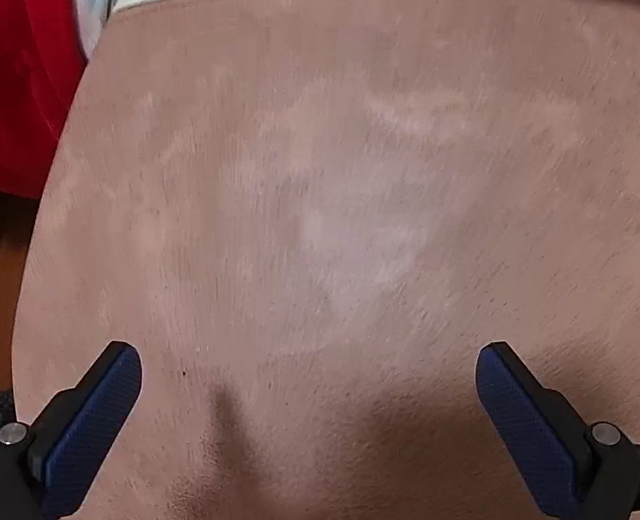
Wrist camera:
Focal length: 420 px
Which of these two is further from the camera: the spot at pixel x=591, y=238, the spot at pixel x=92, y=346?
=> Of the two, the spot at pixel x=591, y=238 and the spot at pixel x=92, y=346, the farther is the spot at pixel x=92, y=346.
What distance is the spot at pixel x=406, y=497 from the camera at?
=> In camera coordinates, the spot at pixel x=406, y=497 has a depth of 5.3 inches.
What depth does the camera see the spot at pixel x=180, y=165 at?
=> The spot at pixel x=180, y=165 is at a depth of 7.2 inches.
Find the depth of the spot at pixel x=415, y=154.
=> The camera sees the spot at pixel x=415, y=154 at a depth of 6.3 inches.
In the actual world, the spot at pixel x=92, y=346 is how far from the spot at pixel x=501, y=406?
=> The distance separating the spot at pixel x=92, y=346 and the spot at pixel x=501, y=406 is roughly 6.7 inches.
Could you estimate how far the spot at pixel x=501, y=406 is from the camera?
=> The camera's distance to the spot at pixel x=501, y=406 comes out to 3.9 inches.
